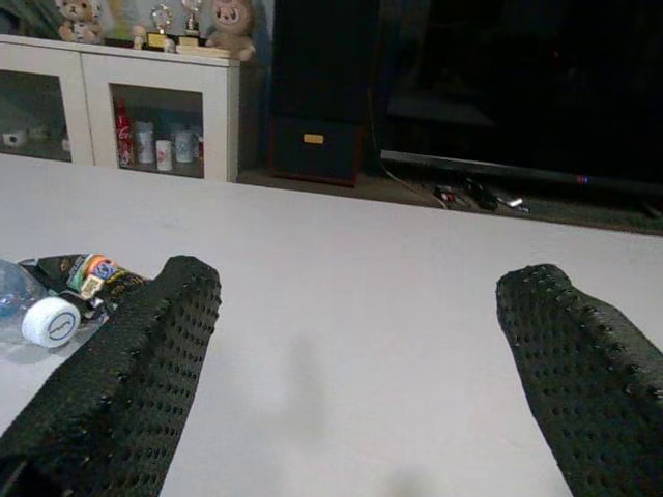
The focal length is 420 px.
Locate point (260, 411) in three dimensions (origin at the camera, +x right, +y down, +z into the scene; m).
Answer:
(-0.040, 0.097, 0.243)

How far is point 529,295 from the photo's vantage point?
8.7cm

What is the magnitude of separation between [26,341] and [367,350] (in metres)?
0.231

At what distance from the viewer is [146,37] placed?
46.35 inches

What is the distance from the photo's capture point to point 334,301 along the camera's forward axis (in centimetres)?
36.3

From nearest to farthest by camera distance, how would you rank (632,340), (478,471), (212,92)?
(632,340) < (478,471) < (212,92)

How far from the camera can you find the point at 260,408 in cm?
24.6

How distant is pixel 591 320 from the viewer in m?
0.072

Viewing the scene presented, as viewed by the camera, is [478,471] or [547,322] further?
[478,471]

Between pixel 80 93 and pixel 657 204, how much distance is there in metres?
1.554

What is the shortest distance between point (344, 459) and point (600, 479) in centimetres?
17.3

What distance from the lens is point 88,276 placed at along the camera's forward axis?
0.997 feet

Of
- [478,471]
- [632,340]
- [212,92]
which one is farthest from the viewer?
[212,92]

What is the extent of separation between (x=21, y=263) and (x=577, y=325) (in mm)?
370

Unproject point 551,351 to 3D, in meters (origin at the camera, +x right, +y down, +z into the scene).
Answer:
(0.043, 0.021, 0.080)

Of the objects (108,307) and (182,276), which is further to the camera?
(108,307)

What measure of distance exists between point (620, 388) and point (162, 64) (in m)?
1.094

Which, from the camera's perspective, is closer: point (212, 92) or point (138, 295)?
point (138, 295)

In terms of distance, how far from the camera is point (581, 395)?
72 mm

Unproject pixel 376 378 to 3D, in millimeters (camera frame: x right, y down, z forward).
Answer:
(31, 89, 279)

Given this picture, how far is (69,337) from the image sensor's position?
10.74 inches

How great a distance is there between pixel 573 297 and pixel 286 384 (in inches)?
8.50

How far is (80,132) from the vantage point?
105.0 cm
